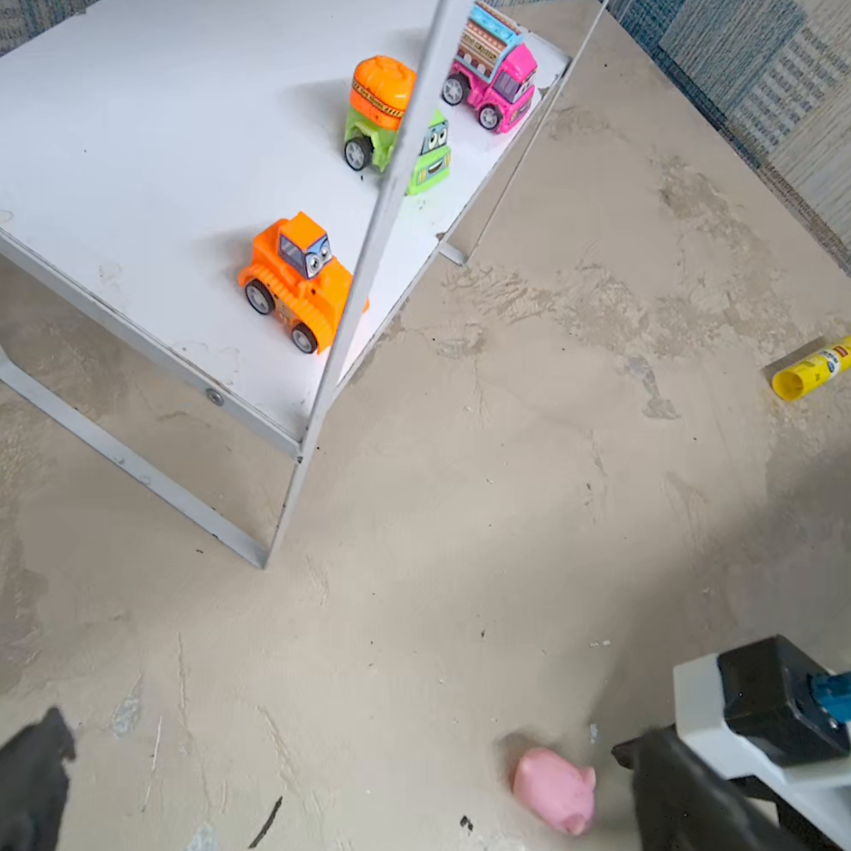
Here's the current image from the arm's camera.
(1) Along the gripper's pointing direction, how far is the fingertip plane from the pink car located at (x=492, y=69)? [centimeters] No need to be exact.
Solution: 26
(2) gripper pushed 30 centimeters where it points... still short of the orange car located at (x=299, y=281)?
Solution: No
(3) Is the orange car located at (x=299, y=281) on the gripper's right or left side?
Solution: left
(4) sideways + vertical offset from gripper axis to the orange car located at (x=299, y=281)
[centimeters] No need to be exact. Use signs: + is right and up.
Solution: (-2, +4)
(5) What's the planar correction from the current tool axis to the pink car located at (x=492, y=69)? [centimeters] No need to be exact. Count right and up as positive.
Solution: (+7, +11)
